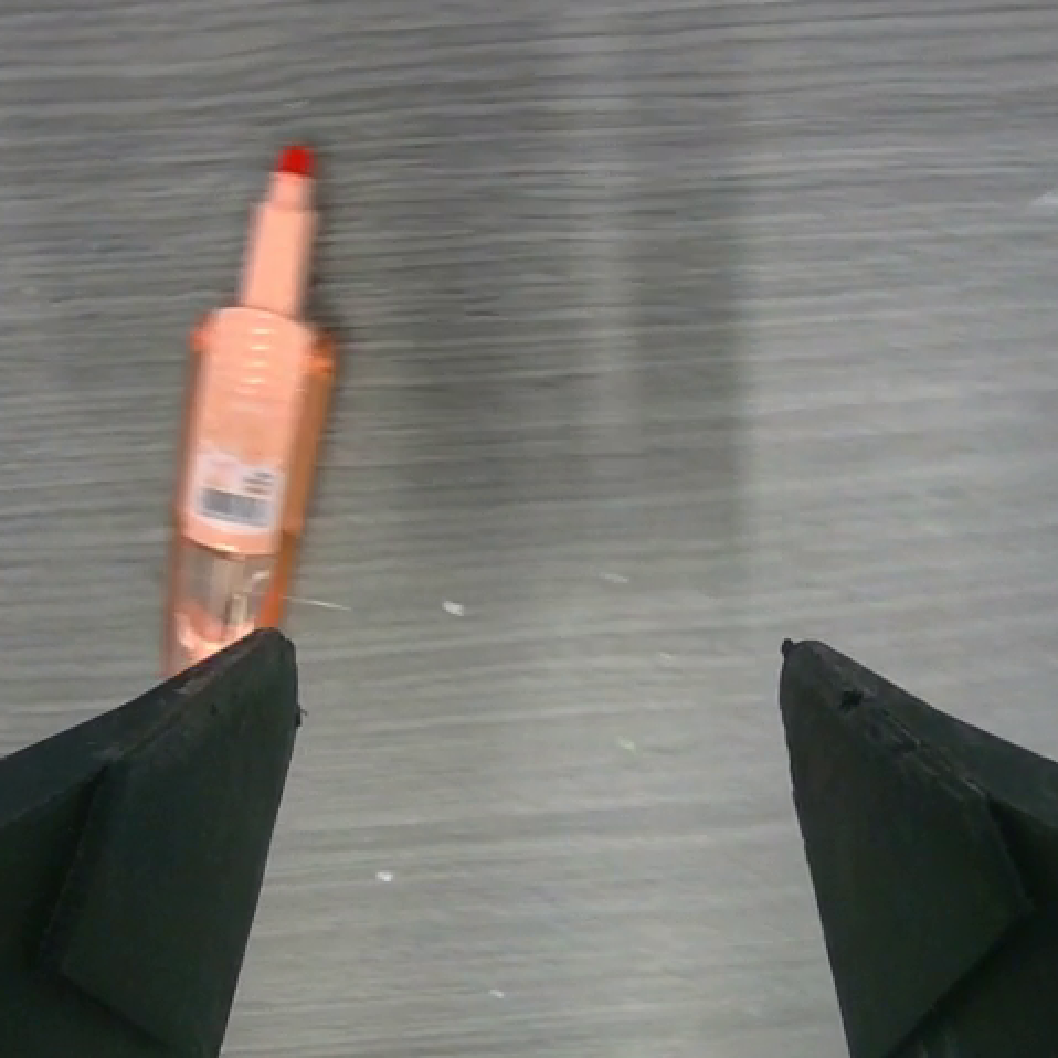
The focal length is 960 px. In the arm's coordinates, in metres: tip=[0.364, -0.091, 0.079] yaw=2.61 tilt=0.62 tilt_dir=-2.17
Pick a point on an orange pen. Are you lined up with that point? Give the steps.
Orange pen: at (261, 365)
Going straight down, the gripper lands at: (526, 546)
Offset right in the image ~ -0.051 m
Offset up in the image ~ 0.041 m
Image right, in the arm's axes = (cos(yaw), sin(yaw)) = (cos(2.61), sin(2.61)) = (-0.862, 0.507)
Image up, in the arm's axes = (-sin(yaw), cos(yaw)) = (-0.507, -0.862)
Move = offset right * image right + offset up * image up = -0.051 * (-0.862, 0.507) + 0.041 * (-0.507, -0.862) = (0.023, -0.061) m
New position = tip + move = (0.364, -0.091) + (0.023, -0.061) = (0.387, -0.152) m
Distance to move = sqrt(0.023**2 + (-0.061)**2) = 0.065 m
Lined up (within 0.02 m)? 0.065 >= 0.02, so no
